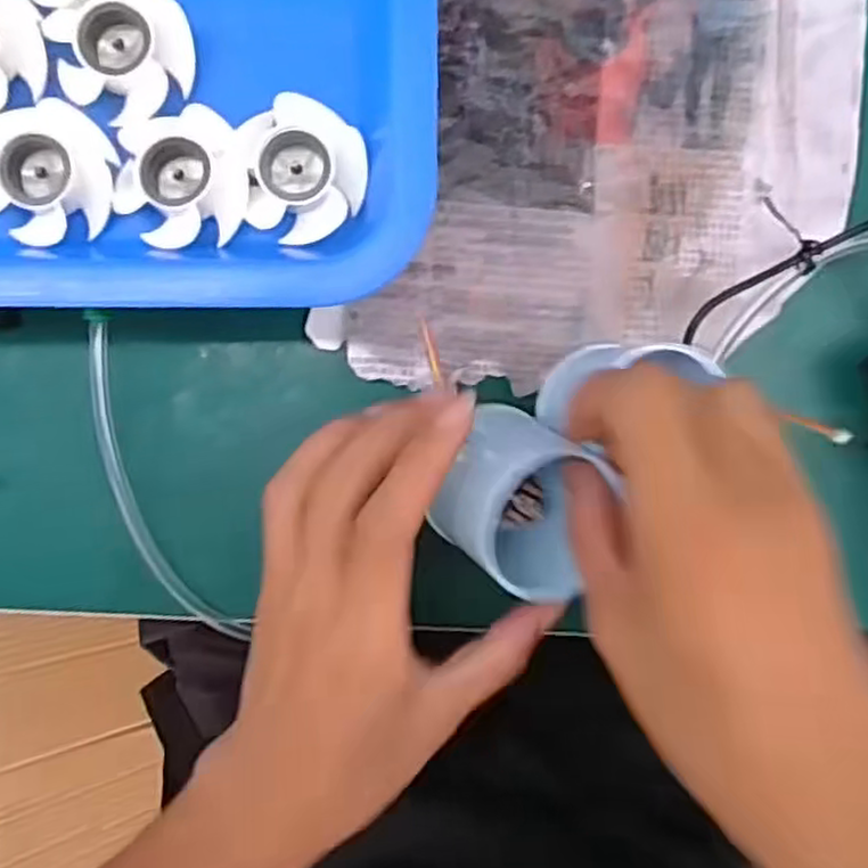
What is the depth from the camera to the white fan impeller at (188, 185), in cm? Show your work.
Edge pixels: (186, 106), (186, 246)
True size across the line of sight: about 4.5 cm
Size in the image = 246 - 106 = 140 px
Focal length: about 790 px
Depth = focal length * true size / size in the image = 790 * 4.5 / 140 = 25.4 cm
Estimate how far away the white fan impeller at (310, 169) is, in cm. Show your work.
Edge pixels: (297, 93), (297, 246)
True size across the line of sight: about 4.9 cm
Size in the image = 246 - 93 = 153 px
Depth = focal length * true size / size in the image = 790 * 4.9 / 153 = 25.3 cm
